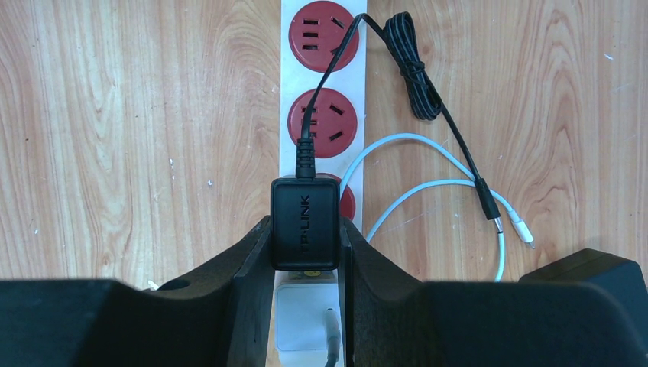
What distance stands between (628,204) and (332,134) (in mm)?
223

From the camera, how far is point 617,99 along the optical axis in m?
0.224

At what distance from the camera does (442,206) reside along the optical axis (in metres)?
0.216

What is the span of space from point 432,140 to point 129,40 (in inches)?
7.58

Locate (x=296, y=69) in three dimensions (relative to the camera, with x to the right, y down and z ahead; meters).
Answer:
(-0.013, -0.058, 0.170)

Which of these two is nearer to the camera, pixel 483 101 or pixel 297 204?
pixel 297 204

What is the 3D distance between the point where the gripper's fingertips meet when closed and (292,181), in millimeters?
32

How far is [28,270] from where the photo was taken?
19.0 cm

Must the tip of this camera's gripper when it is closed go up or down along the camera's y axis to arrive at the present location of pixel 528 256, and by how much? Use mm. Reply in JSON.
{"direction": "down", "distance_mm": 32}

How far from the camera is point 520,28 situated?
0.213 metres

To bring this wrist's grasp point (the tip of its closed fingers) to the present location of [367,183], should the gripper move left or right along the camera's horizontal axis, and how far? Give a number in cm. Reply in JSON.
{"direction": "right", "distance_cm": 3.5}

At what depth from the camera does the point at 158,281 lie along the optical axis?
199 mm

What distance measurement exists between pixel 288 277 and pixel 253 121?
0.101 metres

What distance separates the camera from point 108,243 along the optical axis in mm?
194

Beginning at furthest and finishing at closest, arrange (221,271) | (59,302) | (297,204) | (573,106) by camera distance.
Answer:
(573,106)
(297,204)
(221,271)
(59,302)

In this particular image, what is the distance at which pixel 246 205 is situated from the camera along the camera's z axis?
0.202 m

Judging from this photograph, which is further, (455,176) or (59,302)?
(455,176)

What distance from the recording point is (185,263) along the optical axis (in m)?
0.200

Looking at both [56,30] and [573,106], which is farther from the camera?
[573,106]

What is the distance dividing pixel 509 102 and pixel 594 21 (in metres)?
0.081

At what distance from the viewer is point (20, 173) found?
187 mm

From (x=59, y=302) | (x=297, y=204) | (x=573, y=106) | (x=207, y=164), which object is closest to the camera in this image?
(x=59, y=302)

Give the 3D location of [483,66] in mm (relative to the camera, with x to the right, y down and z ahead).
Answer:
(106, -75, 212)

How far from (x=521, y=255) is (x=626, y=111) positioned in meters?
0.124

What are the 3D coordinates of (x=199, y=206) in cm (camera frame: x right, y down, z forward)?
(-7.3, 1.5, 19.9)

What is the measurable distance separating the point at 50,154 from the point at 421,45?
0.232 m

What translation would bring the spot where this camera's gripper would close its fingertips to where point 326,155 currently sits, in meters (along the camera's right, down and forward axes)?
(0.009, -0.033, 0.024)
